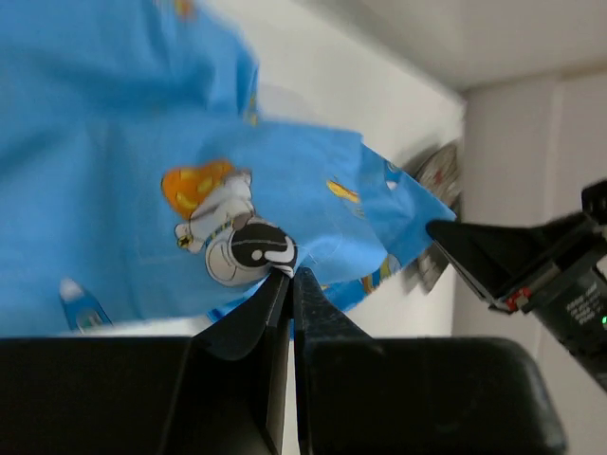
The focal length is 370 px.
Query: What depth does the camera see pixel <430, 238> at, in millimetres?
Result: About 316 mm.
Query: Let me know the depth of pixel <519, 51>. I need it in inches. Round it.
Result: About 21 in.
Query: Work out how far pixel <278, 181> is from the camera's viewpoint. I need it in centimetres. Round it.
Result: About 20 cm.
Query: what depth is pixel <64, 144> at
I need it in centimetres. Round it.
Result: About 19 cm.
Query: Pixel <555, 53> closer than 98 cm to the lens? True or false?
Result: True.
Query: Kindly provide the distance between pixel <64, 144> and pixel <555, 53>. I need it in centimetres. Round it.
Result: About 65 cm.
